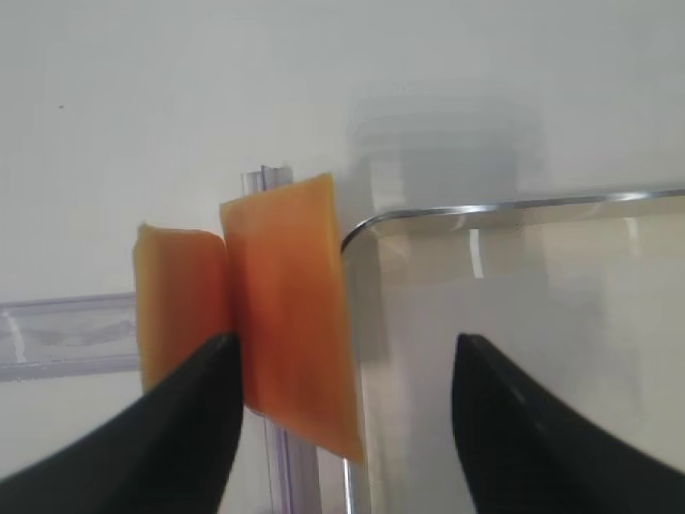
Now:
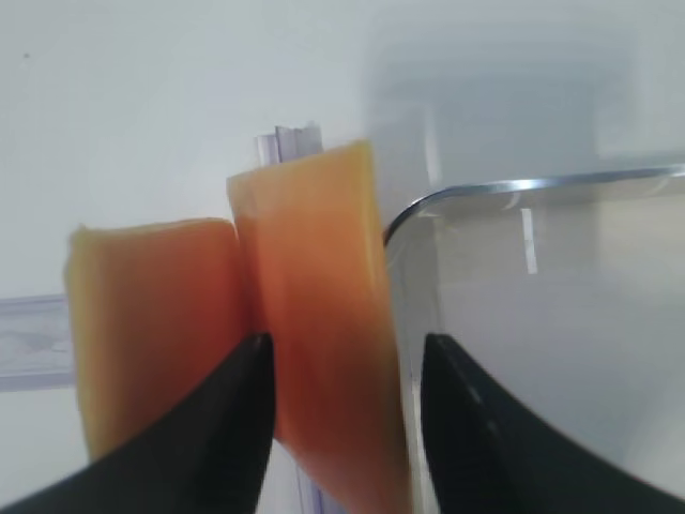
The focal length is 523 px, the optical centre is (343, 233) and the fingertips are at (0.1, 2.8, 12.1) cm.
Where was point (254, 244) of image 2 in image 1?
[240, 254]
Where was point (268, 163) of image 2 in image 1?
[251, 192]
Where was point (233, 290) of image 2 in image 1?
[223, 291]
